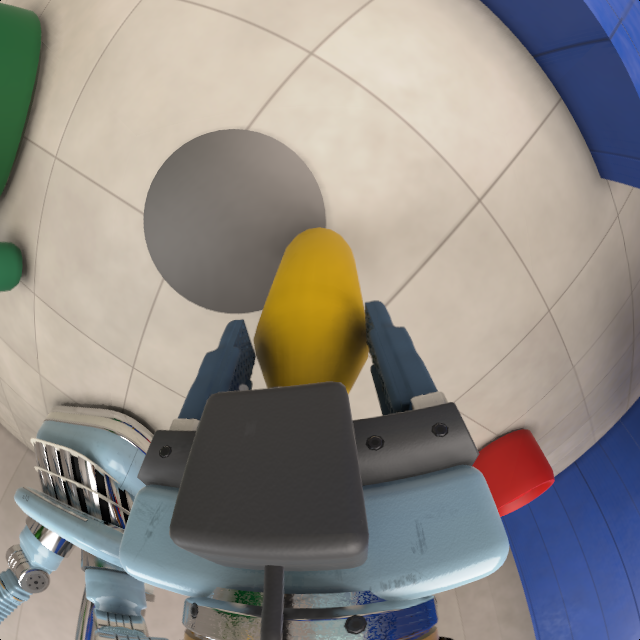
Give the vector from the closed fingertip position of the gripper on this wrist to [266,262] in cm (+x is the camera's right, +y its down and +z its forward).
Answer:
(-6.4, -8.4, 19.8)

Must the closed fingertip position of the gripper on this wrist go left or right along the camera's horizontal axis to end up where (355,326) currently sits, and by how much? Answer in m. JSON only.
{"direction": "right", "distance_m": 0.028}

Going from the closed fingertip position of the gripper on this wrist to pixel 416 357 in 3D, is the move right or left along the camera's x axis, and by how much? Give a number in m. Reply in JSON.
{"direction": "right", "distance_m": 0.046}

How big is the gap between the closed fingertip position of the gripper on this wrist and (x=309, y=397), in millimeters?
106

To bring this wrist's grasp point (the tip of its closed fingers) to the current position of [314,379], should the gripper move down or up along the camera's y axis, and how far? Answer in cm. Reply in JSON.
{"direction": "down", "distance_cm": 2.3}

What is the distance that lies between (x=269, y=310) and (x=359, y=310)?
56 millimetres

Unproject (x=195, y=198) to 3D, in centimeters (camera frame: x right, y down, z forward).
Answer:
(-16.2, -15.8, 30.4)

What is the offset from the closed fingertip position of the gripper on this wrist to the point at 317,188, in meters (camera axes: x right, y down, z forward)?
(0.005, -0.168, 0.150)

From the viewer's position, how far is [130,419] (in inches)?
19.56

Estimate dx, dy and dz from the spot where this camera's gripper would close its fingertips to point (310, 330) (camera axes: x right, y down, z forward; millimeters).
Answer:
(3, -1, -15)

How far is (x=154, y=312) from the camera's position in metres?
0.390

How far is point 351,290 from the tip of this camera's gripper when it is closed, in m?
0.046

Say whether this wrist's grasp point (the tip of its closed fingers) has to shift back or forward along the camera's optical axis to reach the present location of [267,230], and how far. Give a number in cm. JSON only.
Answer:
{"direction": "forward", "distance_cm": 17.5}

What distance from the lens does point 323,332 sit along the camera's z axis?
0.471 ft

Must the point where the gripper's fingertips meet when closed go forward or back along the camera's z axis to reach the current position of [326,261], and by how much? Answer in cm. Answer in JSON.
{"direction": "forward", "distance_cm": 4.1}

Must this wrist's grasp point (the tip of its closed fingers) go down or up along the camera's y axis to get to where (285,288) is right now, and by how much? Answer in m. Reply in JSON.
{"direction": "up", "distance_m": 0.026}

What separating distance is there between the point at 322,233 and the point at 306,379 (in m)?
0.165

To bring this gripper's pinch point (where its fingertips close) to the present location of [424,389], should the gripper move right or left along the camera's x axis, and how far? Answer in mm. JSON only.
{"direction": "right", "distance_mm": 44}

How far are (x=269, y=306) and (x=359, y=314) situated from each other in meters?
0.056

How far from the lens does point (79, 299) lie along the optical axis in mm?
367
